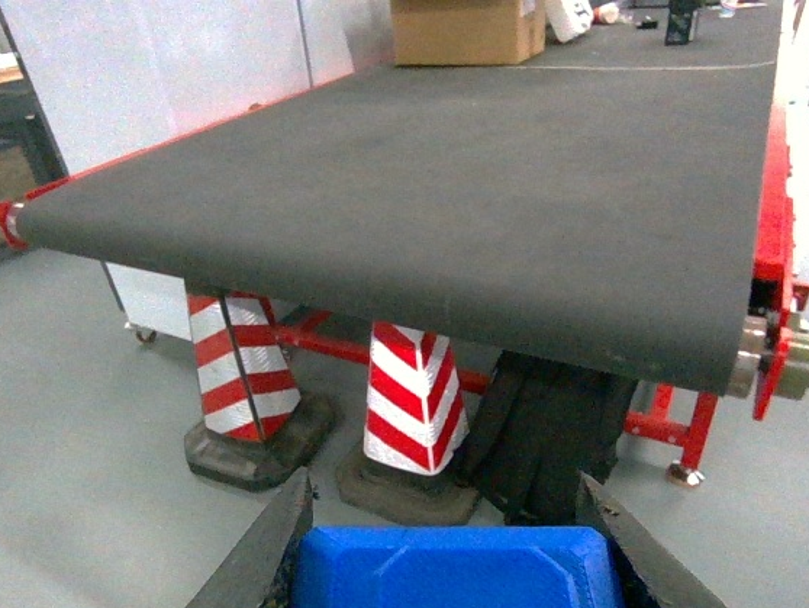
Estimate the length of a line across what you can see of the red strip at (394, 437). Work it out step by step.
Actual span ≈ 17.0 cm
Opposite edges: (367, 419), (427, 460)
Span in the image = √((427 - 367)² + (460 - 419)²) = 73 px
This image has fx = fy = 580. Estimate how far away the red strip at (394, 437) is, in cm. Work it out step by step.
Distance from the camera = focal length · actual span / span in the image = 580 · 17.0 / 73 = 135.1 cm
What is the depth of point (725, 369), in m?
0.574
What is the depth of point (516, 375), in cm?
123.6
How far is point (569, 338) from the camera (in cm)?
64.4
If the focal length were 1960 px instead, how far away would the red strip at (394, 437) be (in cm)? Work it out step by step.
Distance from the camera = focal length · actual span / span in the image = 1960 · 17.0 / 73 = 456.4 cm
